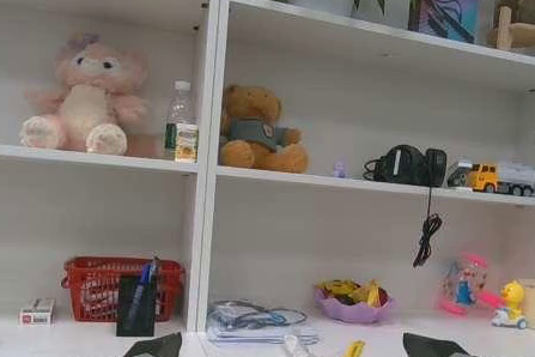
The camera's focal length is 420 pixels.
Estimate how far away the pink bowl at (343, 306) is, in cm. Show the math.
Physical size ≈ 17.7 cm
Edge pixels: (317, 303), (389, 312)
Size in pixels = √((389 − 317)² + (312 − 303)²) = 73 px
Depth = focal length × physical size ÷ size in pixels = 420 × 17.7 ÷ 73 = 101.8 cm
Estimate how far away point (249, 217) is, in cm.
105.6
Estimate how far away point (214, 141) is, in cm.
81.4
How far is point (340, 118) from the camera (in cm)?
110.4
